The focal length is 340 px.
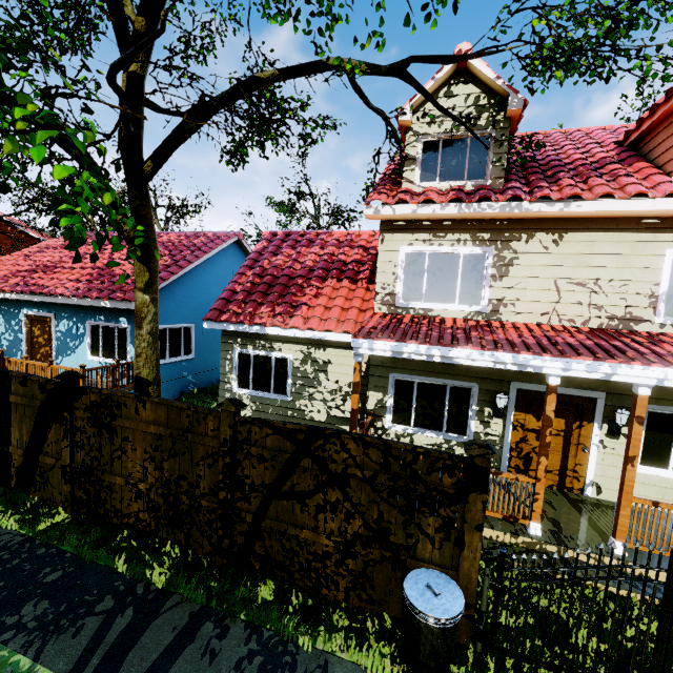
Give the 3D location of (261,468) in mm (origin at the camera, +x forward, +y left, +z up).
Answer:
(4848, 1083, -1901)

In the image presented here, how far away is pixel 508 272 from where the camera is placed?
7.21 metres

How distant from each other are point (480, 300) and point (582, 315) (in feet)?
6.43

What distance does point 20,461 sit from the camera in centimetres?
648

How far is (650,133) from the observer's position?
7.15 metres

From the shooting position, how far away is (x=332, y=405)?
31.6 ft

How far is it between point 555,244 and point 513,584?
6.19 meters

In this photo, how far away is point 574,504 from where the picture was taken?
673 cm

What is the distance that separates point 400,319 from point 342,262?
4.12 m

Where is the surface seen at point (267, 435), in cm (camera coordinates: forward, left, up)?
(477, 98, -141)

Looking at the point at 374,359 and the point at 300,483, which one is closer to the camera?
the point at 300,483

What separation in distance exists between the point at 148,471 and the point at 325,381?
5.06m

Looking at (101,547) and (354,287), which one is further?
(354,287)

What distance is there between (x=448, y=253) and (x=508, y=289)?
4.90 feet

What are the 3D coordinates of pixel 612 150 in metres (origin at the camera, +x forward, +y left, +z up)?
(8.01, -6.57, 4.42)

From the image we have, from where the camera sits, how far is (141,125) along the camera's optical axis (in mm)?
6508

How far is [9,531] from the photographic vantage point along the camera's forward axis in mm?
5676

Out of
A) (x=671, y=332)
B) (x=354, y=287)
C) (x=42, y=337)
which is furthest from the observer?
(x=42, y=337)

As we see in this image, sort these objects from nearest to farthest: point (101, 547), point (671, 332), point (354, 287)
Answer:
point (101, 547)
point (671, 332)
point (354, 287)

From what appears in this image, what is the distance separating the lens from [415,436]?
8.08 metres

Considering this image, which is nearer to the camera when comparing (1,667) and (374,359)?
(1,667)

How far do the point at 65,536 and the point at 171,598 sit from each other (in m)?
2.36

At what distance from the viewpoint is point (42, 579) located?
4785 mm
